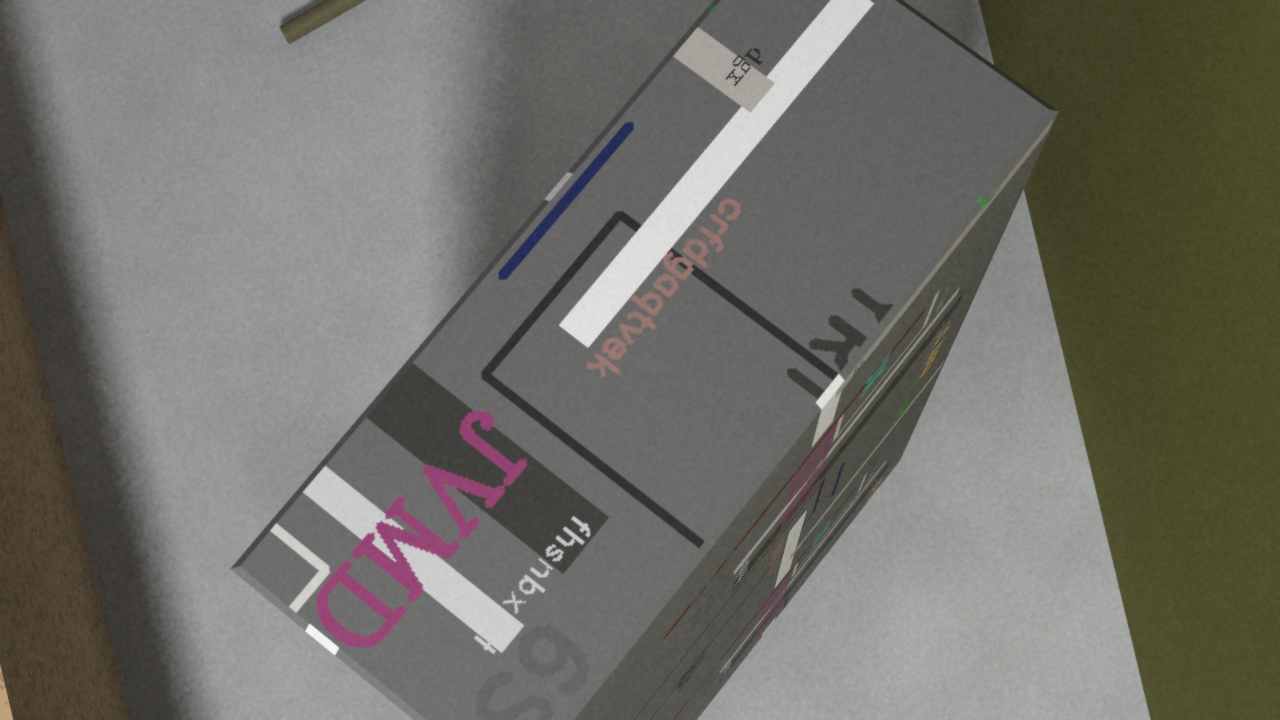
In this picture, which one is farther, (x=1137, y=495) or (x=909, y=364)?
(x=1137, y=495)

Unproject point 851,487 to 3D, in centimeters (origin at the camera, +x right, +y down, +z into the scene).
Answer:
(3.2, 1.9, 32.7)

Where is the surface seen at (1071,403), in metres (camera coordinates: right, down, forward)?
(0.078, 0.008, 0.391)

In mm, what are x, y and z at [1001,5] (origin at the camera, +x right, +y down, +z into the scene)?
(66, -64, 393)

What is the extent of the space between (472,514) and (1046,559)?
0.19 metres

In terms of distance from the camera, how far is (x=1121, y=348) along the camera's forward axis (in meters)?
0.35

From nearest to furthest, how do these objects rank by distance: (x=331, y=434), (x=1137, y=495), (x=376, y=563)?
(x=376, y=563), (x=1137, y=495), (x=331, y=434)

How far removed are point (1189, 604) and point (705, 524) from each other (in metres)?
0.15

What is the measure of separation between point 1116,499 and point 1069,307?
0.04m

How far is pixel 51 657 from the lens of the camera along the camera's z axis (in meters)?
0.34

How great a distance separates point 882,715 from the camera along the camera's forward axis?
377 millimetres

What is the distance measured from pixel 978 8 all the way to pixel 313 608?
0.787ft

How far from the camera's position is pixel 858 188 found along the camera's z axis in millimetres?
222

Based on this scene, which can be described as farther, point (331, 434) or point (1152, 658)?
point (331, 434)

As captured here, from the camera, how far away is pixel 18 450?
14.07 inches

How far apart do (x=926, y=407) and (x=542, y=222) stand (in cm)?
18.2

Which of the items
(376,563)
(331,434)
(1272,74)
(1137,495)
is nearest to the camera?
(376,563)

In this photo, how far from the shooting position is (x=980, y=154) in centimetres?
22.2

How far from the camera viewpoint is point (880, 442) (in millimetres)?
317

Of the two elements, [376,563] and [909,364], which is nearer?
[376,563]

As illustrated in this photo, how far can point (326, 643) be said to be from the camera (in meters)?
0.21

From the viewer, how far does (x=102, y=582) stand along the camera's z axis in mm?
386
